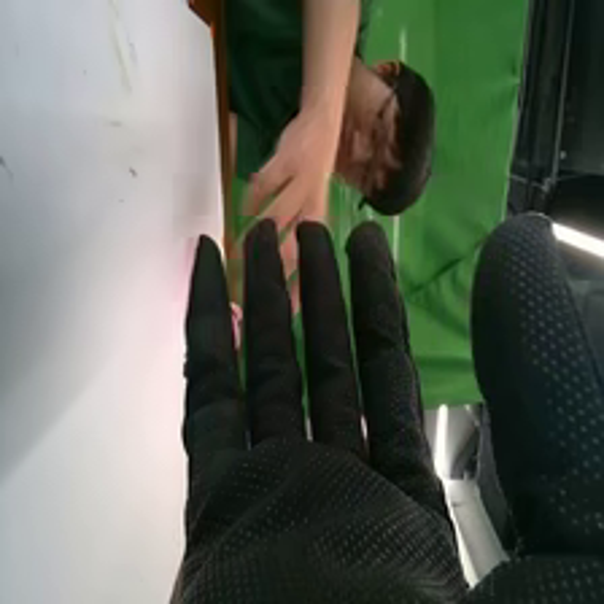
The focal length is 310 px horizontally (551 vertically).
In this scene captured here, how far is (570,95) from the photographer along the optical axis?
2063 millimetres

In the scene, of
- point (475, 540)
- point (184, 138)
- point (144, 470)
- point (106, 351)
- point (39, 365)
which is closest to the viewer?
point (39, 365)

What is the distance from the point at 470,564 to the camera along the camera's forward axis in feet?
8.474

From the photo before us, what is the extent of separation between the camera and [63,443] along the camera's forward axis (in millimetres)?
157

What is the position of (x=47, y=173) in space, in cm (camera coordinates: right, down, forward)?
(-12.7, -3.5, 14.9)

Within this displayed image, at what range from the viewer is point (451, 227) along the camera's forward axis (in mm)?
1383

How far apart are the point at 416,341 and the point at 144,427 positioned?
138.1 centimetres

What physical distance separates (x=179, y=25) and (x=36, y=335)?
21.5 cm

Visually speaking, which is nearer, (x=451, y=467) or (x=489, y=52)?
(x=489, y=52)

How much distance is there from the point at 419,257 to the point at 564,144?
1558 millimetres

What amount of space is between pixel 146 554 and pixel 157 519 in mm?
18

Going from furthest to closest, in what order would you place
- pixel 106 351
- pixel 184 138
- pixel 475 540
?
1. pixel 475 540
2. pixel 184 138
3. pixel 106 351

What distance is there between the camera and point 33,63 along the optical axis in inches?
5.59

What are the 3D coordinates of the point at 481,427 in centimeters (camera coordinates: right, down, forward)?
(173.2, 70.5, 297.2)

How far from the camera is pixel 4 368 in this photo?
129mm

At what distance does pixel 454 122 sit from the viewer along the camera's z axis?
1.314m

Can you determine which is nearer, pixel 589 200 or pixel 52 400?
pixel 52 400

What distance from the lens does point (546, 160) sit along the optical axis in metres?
2.244

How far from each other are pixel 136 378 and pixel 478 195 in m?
1.479

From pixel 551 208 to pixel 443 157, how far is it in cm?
153.2

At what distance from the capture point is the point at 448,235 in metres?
1.388

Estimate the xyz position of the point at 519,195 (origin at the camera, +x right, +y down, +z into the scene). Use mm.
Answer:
(1769, -486, 2496)

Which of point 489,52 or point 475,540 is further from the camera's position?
point 475,540
